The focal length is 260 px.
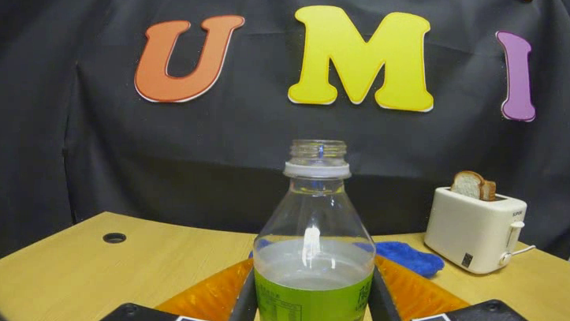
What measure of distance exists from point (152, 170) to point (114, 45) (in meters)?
0.438

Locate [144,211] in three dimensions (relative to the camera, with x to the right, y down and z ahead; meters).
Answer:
(-0.361, 0.147, 0.563)

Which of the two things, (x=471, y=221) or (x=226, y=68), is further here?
(x=226, y=68)

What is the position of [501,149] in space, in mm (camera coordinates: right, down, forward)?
(561, -32, 481)

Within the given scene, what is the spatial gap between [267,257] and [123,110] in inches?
24.56

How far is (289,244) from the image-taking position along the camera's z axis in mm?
103

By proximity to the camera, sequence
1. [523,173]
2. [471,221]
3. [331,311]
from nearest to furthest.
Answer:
1. [331,311]
2. [471,221]
3. [523,173]

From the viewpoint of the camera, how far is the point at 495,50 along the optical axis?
1.472ft

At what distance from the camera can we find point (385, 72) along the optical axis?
19.26 inches

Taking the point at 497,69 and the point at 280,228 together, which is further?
the point at 497,69

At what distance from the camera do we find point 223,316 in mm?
83

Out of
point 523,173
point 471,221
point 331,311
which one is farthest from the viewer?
point 523,173

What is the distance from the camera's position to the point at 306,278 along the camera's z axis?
0.307ft

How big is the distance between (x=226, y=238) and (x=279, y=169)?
0.664 feet

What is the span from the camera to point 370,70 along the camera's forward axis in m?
0.491

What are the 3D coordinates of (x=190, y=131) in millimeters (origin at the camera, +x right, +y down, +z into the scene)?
(-212, -72, 531)

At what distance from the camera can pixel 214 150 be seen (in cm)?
52.7

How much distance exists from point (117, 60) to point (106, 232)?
19.76 inches

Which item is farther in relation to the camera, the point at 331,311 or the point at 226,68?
the point at 226,68

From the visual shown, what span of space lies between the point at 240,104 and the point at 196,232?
333 mm

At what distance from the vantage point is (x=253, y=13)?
0.531 m

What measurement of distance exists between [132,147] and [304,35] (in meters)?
0.509

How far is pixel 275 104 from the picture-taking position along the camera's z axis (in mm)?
518
